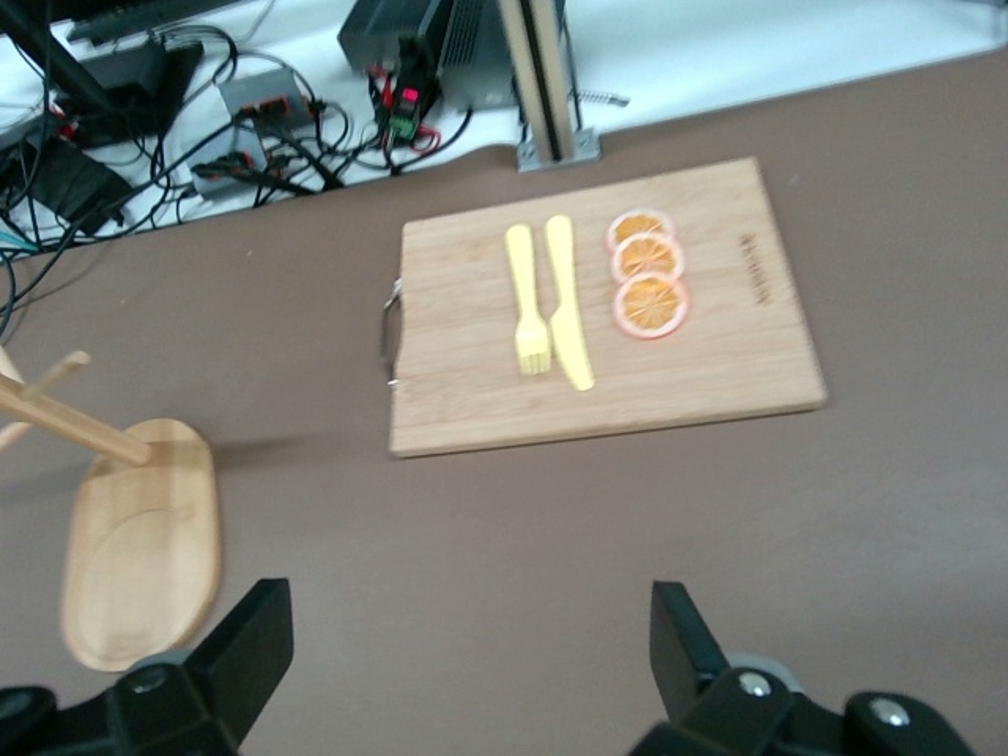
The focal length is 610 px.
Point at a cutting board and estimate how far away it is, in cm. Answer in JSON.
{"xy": [695, 396], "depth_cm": 45.3}
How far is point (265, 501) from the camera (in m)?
0.52
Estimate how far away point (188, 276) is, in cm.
66.3
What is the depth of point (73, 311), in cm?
68.2
